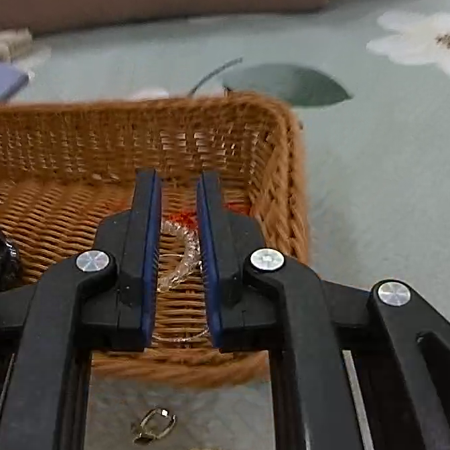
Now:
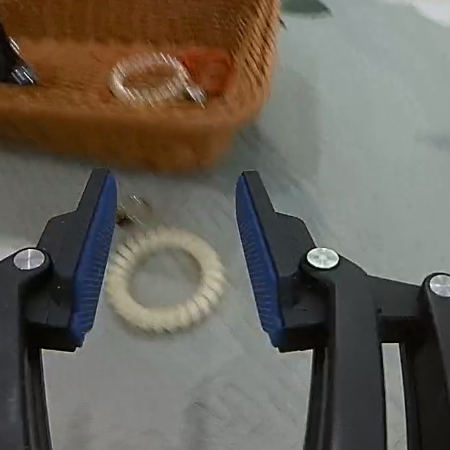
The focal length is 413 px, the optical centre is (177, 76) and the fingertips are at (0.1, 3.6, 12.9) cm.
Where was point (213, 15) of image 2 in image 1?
[220, 144]
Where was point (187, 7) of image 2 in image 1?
[186, 134]
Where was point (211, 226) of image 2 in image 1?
[246, 433]
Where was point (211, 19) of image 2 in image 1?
[217, 149]
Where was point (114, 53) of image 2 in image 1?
[108, 199]
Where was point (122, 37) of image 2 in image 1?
[115, 177]
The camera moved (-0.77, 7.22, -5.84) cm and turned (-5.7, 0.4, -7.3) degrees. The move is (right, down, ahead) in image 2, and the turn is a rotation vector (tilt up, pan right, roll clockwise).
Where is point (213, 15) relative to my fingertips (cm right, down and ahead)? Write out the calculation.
Match in image 1: (220, 144)
Lens distortion: small
Without the rotation = (220, 144) rotated by (5.7, -0.4, 7.3) degrees = (210, 107)
Parallax in y = 107 - 15 = 92 px
Pixels from centre = 107 - 76 = 31 px
Depth = (focal length * move down - pixels from centre * move ahead) / parallax = (413 * 7.22 - 31 * (-5.84)) / 92 = (2981.86 - (-181.04)) / 92 = 3162.9 / 92 = 34.4 cm
Right of the camera = (x - centre x) * depth / focal length = (213 - 177) * 34.4 / 413 = 3.0 cm
Down from the camera = (y - centre y) * depth / focal length = (15 - 76) * 34.4 / 413 = -5.1 cm
From the fingertips = (right, down, depth) - fingertips = (3.0, -5.1, 34.4) - (0.1, 3.6, 12.9) = (2.9, -8.7, 21.5) cm
Is that point where the fingertips would close? no
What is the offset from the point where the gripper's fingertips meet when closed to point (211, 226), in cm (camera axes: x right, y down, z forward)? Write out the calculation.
Match in image 1: (246, 433)
Lens distortion: too large to triangulate
Depth: about 20.8 cm
Right of the camera: about 1.8 cm
Down from the camera: about 8.0 cm
From the fingertips = (right, down, depth) - fingertips = (1.8, 8.0, 20.8) - (0.1, 3.6, 12.9) = (1.7, 4.4, 7.9) cm
Is that point where the fingertips would close? no
